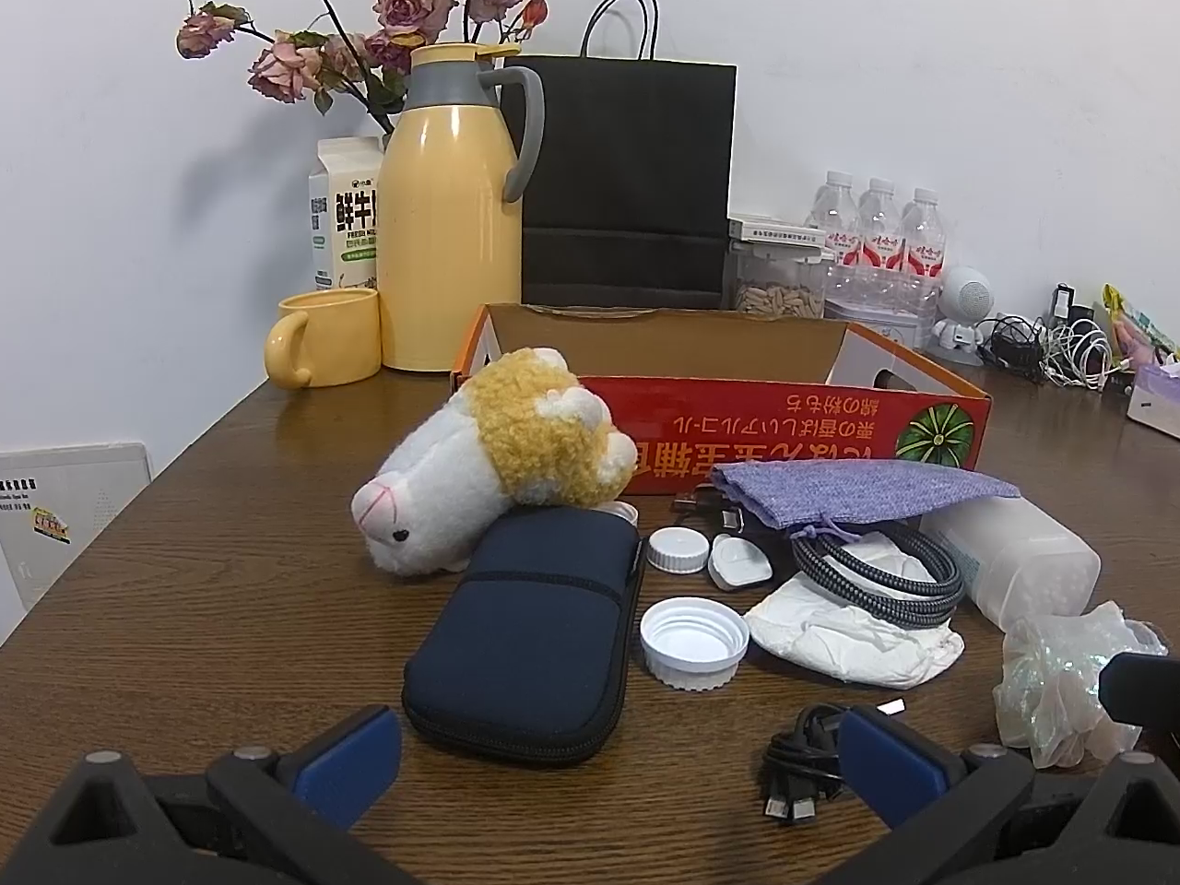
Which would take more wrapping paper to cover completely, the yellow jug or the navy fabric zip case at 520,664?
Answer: the yellow jug
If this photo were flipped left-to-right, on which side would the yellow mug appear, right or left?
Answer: right
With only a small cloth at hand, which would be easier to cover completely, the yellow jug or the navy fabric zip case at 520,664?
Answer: the navy fabric zip case
